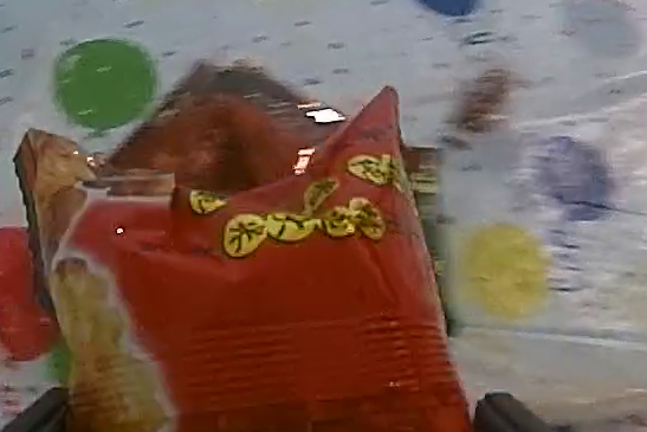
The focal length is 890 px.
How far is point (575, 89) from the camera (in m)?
0.396
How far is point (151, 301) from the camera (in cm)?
12.9
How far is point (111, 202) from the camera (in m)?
0.140
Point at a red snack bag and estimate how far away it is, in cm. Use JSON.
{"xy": [261, 391], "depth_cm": 12.3}
